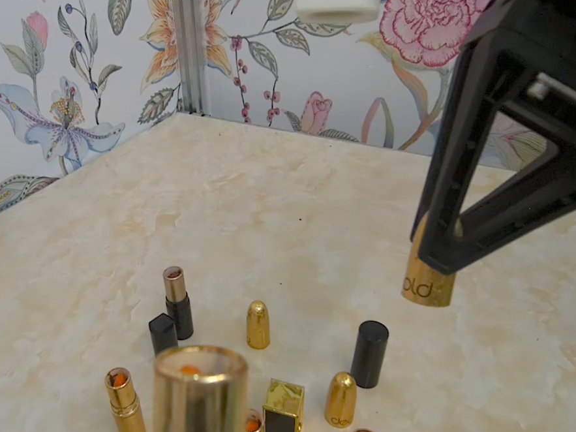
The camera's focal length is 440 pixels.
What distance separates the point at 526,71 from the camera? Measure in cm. Roughly 15.8 centimeters from the viewpoint.
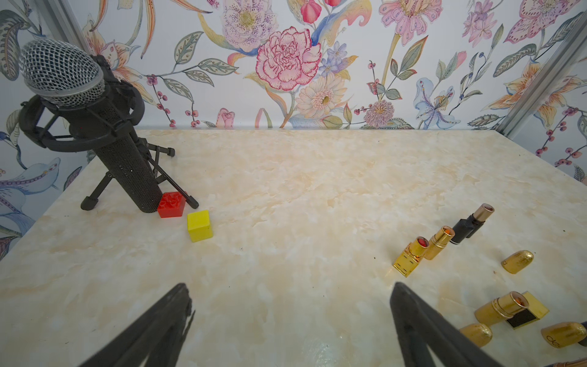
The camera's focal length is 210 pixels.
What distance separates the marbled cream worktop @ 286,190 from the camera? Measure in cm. Roughly 40.2 centimeters from the viewpoint.
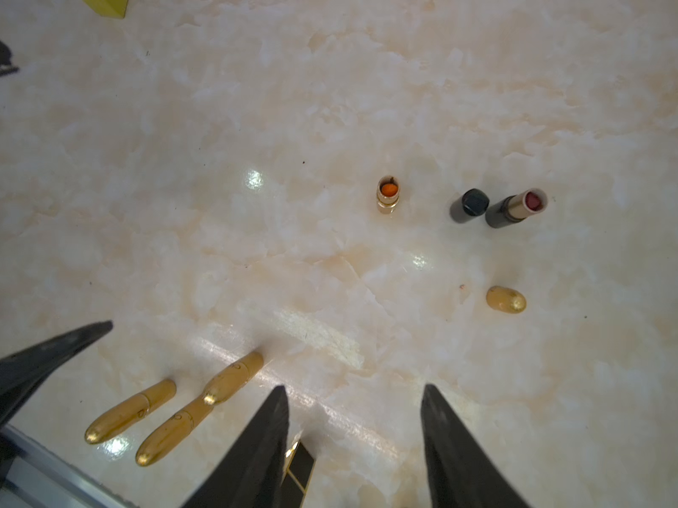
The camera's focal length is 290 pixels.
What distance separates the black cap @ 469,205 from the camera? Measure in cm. Roughly 21.1 centimeters from the viewpoint.
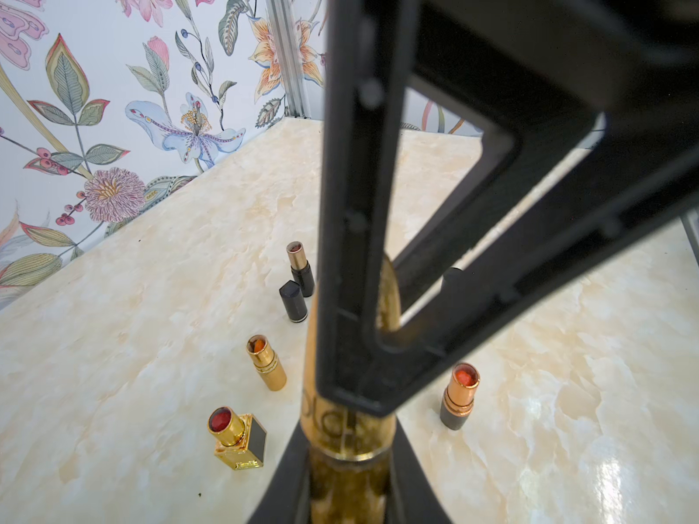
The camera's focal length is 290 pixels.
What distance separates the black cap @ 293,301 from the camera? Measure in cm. Roughly 29.3 centimeters from the viewpoint.
